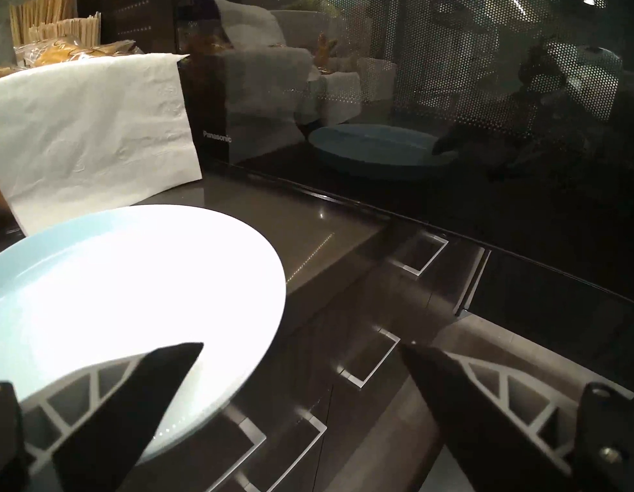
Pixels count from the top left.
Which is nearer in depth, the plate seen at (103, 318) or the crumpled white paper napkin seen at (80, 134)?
plate

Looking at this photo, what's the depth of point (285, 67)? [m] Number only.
0.24

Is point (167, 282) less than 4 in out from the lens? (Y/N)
N.

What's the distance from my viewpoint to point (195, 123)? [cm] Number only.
32

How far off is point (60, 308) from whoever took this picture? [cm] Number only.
15

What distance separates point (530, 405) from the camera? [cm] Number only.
7

